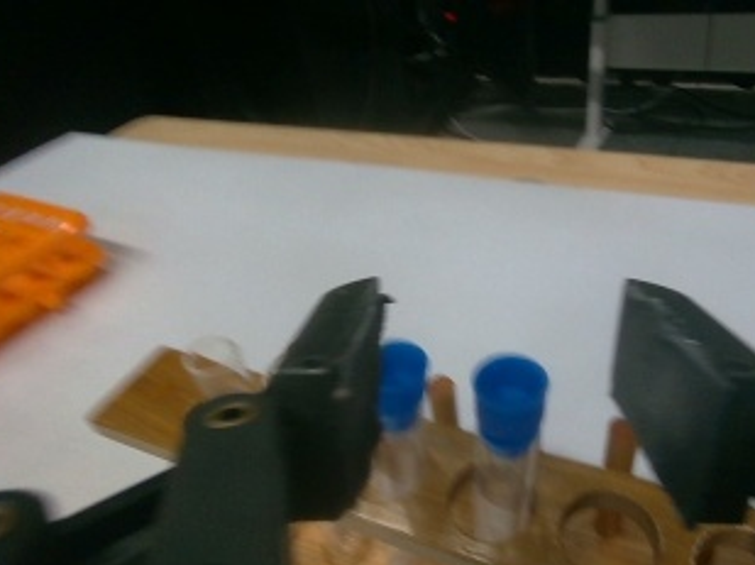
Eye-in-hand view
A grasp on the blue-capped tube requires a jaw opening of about 1.4 cm.
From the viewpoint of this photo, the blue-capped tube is 11.5 cm away.
